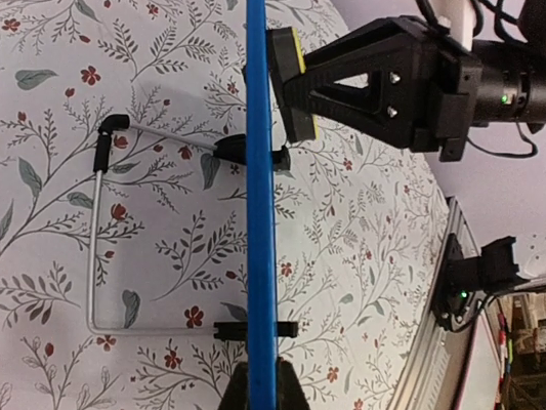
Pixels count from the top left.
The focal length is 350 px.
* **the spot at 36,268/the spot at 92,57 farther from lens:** spot at 92,57
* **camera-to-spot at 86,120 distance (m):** 0.222
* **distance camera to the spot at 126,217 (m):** 0.228
